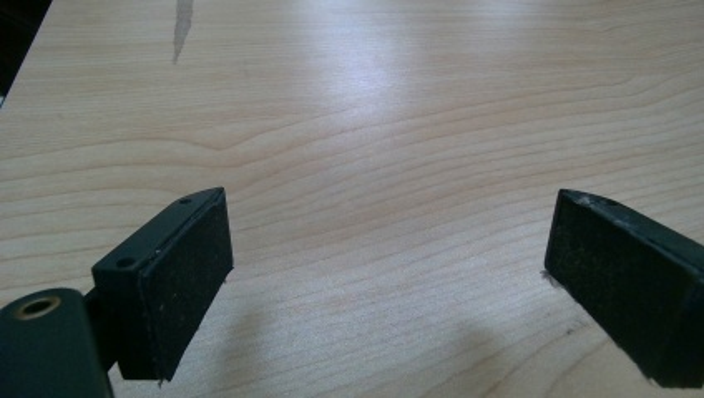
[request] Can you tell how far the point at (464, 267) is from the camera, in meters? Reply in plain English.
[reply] About 0.124 m from the camera.
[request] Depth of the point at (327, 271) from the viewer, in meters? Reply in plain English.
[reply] It's roughly 0.120 m from the lens.
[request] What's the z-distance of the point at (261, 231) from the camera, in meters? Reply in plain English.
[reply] Somewhere near 0.127 m.
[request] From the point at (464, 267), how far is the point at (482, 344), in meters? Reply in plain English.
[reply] About 0.025 m.
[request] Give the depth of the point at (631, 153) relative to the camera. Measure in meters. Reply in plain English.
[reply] Looks like 0.163 m.
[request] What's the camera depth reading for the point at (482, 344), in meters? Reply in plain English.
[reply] Somewhere near 0.109 m.
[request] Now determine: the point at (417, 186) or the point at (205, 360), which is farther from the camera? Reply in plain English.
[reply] The point at (417, 186) is the farther one.
